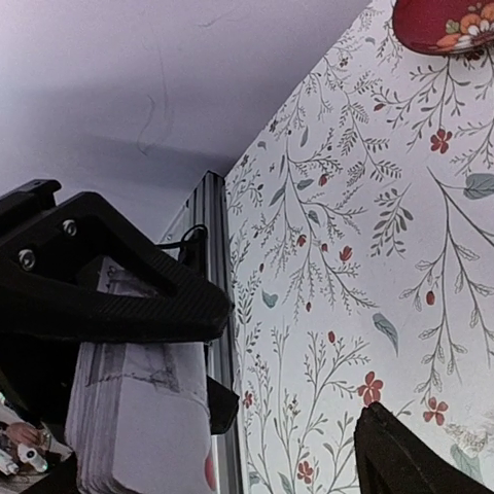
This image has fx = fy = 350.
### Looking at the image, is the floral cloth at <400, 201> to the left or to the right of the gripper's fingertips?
right

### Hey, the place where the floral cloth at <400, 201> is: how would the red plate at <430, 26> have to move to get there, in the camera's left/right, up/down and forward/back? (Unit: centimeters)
left: 4.5 cm, down: 14.6 cm, forward: 0.1 cm

